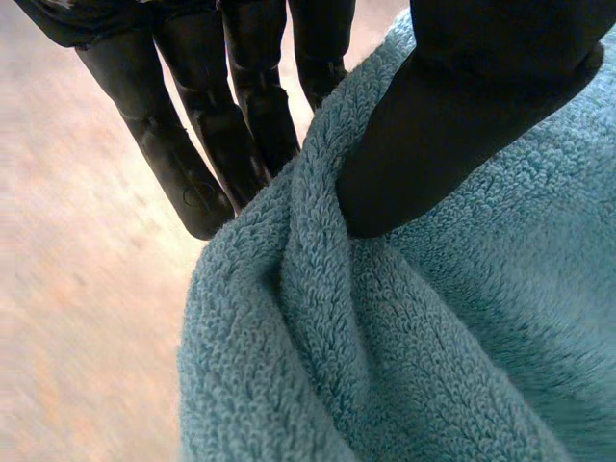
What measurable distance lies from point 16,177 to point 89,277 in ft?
0.797

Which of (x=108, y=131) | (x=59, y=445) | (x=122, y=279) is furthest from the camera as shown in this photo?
(x=108, y=131)

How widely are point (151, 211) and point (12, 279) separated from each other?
22.7 cm

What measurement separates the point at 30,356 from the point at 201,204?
0.569m

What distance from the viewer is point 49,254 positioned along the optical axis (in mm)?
599

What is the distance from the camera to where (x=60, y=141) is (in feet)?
2.279

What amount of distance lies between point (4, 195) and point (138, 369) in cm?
38.7

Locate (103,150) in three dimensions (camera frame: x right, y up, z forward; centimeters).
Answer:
(-38.1, 15.5, 69.7)

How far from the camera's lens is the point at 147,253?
0.618 metres

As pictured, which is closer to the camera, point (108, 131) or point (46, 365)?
point (46, 365)

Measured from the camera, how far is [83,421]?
0.497m

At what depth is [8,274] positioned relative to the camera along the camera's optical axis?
579 mm

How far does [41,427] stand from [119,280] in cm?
21.4

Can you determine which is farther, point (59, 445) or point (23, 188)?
point (23, 188)

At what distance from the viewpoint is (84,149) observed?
694mm

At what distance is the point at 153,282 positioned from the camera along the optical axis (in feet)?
1.959

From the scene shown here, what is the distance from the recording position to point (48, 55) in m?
0.771

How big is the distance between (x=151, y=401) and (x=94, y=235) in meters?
0.288

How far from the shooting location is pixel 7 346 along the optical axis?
0.532 meters

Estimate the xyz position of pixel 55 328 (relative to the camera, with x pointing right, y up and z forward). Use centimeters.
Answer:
(-37.2, -13.9, 54.9)

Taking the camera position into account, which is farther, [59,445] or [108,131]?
[108,131]

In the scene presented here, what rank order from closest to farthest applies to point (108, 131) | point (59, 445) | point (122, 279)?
point (59, 445), point (122, 279), point (108, 131)

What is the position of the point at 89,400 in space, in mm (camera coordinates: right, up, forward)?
(-298, -227, 509)
